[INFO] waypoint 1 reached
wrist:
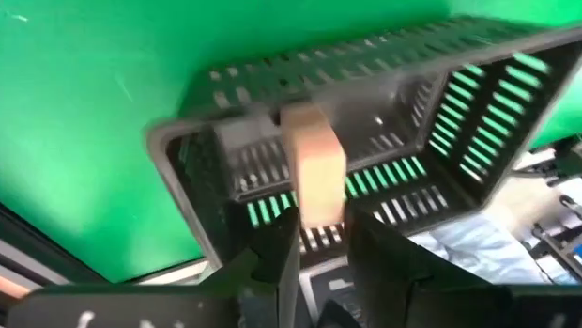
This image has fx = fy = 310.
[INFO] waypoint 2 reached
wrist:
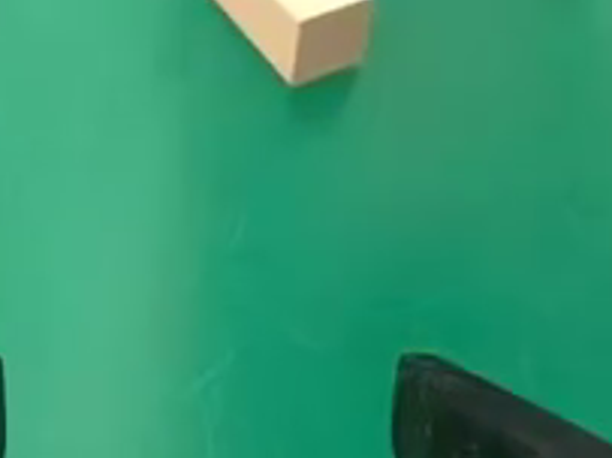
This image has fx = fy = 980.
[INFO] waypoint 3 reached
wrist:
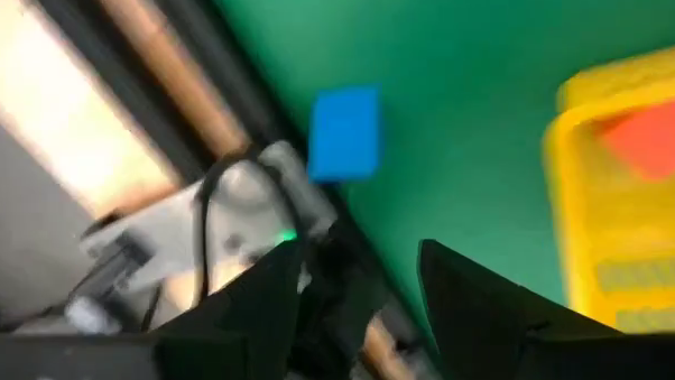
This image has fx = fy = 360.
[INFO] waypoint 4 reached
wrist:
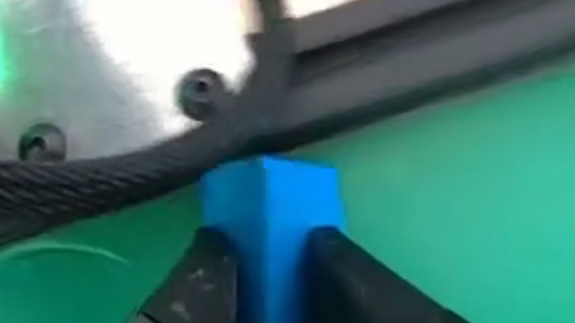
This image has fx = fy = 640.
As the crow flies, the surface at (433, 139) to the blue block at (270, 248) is 4 cm.
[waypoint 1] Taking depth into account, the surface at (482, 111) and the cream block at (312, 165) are 11 cm apart.
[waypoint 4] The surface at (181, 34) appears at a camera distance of 10 cm.
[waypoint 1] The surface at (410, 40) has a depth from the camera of 12 cm.
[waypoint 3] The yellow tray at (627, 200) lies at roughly 14 cm from the camera.
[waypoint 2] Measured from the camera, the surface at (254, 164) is 31 cm away.
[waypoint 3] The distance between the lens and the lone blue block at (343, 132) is 15 cm.
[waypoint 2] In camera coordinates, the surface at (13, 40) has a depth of 33 cm.
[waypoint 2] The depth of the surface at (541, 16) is 38 cm.
